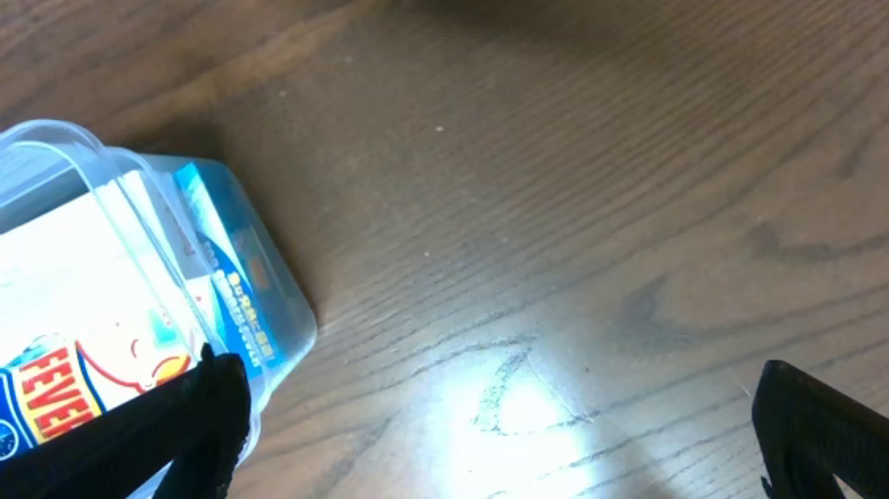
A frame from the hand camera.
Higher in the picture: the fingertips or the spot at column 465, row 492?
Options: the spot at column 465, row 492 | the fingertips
the fingertips
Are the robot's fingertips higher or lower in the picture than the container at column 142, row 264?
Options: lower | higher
lower
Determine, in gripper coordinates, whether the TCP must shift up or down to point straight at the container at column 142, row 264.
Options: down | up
down
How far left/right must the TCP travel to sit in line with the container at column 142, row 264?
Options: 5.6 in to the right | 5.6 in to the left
5.6 in to the left
